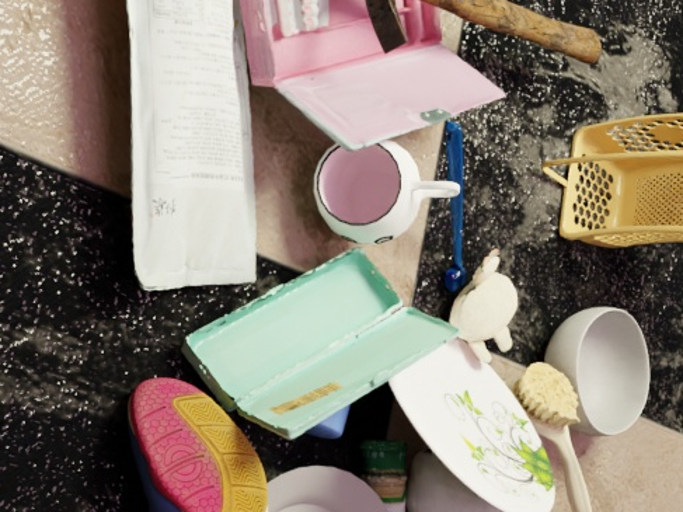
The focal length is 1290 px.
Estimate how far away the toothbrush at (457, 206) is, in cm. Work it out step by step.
Opposite edges: (455, 120), (454, 293)
True span parallel to the image plane ≈ 15.4 cm
Span in the image = √((455 − 454)² + (293 − 120)²) = 173 px
Depth = focal length × true span ÷ span in the image = 1290 × 15.4 ÷ 173 = 114.8 cm
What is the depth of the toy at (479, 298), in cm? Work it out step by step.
Opposite edges: (490, 252), (489, 362)
True span parallel to the image plane ≈ 10.4 cm
Span in the image = √((490 − 489)² + (362 − 252)²) = 110 px
Depth = focal length × true span ÷ span in the image = 1290 × 10.4 ÷ 110 = 122.0 cm
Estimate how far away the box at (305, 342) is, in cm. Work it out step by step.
Opposite edges: (218, 401), (395, 291)
True span parallel to the image plane ≈ 16.6 cm
Span in the image = √((395 − 218)² + (401 − 291)²) = 208 px
Depth = focal length × true span ÷ span in the image = 1290 × 16.6 ÷ 208 = 103.0 cm
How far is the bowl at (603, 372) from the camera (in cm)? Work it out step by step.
Opposite edges: (596, 307), (596, 435)
True span parallel to the image plane ≈ 13.3 cm
Span in the image = 435 − 307 = 128 px
Depth = focal length × true span ÷ span in the image = 1290 × 13.3 ÷ 128 = 134.0 cm
